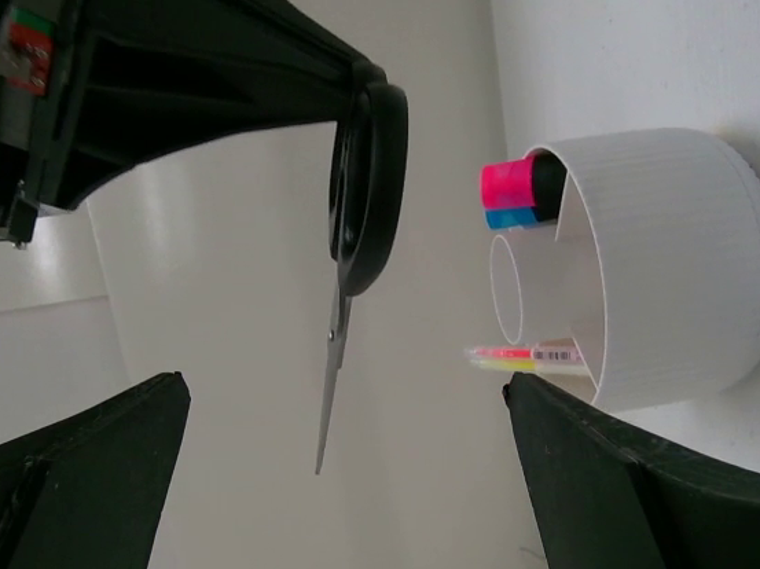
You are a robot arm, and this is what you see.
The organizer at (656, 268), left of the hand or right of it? right
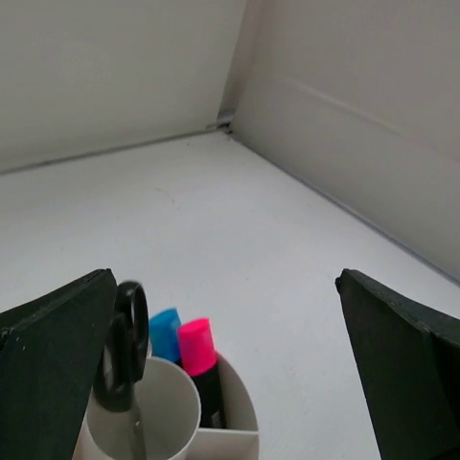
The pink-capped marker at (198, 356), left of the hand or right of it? left
